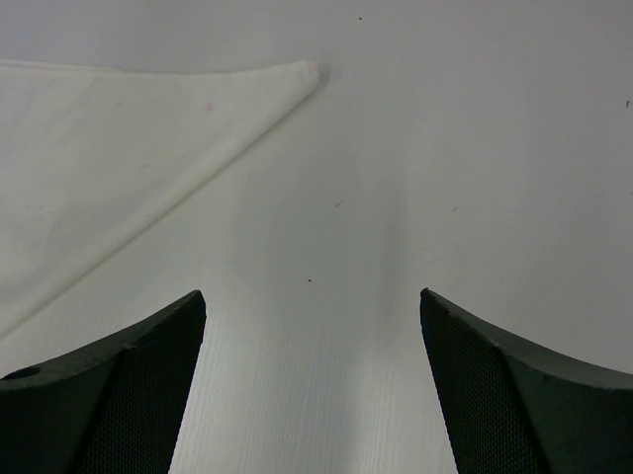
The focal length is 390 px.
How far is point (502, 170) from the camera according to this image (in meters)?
0.356

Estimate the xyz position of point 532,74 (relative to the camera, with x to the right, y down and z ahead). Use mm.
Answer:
(212, -159, 373)

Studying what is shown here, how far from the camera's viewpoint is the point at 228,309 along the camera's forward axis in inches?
13.56

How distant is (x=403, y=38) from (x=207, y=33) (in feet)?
0.662

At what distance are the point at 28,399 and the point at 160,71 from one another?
406mm

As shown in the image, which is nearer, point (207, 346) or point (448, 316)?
point (448, 316)

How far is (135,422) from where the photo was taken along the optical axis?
0.297 feet

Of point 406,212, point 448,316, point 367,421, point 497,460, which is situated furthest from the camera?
point 406,212

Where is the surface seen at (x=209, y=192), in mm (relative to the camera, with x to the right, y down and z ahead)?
(-100, -44, 366)

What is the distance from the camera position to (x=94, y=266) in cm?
35.8

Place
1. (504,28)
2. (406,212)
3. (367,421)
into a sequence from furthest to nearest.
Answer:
(504,28) > (406,212) > (367,421)

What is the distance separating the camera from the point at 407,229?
13.78 inches

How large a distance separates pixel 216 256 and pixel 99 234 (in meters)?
0.115

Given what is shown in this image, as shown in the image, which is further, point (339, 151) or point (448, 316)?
point (339, 151)

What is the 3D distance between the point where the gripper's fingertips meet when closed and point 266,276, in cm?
20.4

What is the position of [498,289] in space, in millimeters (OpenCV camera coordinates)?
(161, 45, 336)

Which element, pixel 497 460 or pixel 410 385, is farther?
pixel 410 385

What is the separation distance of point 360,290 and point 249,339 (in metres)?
0.106

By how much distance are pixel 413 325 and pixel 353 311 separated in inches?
2.09

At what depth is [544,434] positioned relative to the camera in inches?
2.63

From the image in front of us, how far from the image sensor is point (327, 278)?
345mm

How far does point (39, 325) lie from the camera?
35.1cm

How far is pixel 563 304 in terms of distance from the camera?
1.086 ft

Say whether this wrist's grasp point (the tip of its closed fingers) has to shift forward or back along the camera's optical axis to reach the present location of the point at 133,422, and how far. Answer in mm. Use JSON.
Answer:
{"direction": "back", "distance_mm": 59}

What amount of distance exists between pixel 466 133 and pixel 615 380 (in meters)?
0.337

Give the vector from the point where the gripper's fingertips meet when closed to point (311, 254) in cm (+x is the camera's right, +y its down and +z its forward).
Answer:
(-0.1, -0.6, 20.1)

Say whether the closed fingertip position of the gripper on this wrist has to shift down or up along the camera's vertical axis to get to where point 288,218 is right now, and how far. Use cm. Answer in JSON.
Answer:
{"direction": "up", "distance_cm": 3.9}
